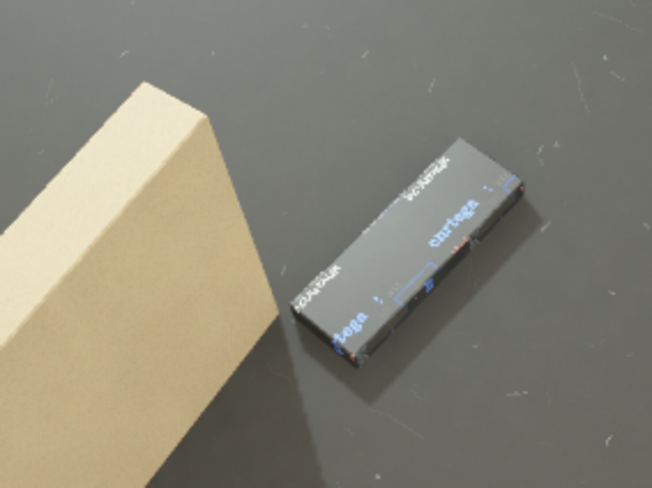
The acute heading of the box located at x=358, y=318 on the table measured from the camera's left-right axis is 46 deg.
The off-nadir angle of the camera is 30 deg.
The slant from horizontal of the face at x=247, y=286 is 90 deg.
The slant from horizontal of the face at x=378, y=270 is 0 deg.
